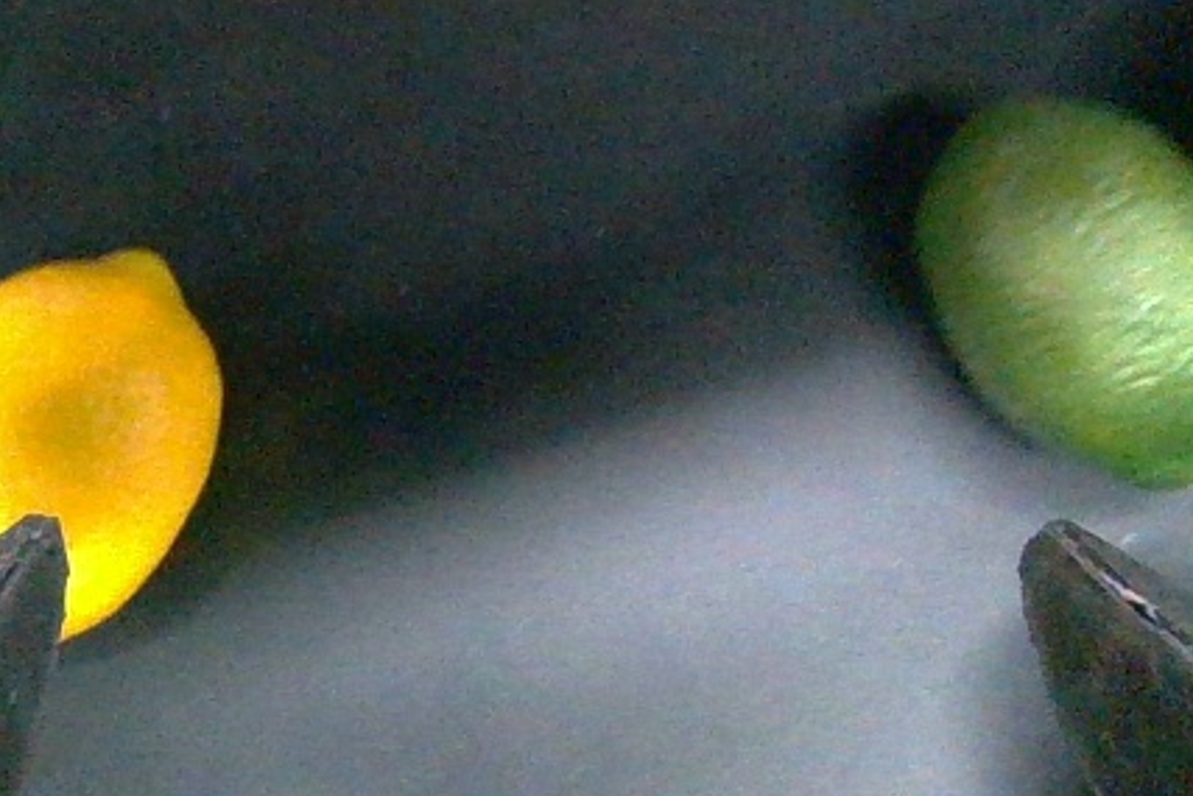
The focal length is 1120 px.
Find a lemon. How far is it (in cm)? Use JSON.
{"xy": [57, 434], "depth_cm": 21.3}
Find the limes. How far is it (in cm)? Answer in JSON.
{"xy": [1093, 286], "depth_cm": 21.0}
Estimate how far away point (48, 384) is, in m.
0.217
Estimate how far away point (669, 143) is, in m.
0.273
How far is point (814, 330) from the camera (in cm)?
25.9
